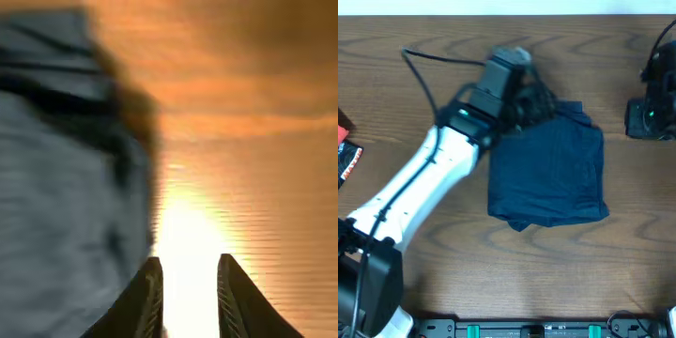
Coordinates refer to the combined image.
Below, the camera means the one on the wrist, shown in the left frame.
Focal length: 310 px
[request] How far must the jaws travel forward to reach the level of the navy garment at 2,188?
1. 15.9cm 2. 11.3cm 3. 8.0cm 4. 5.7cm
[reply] 1
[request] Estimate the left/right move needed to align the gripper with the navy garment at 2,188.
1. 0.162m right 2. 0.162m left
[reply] 2
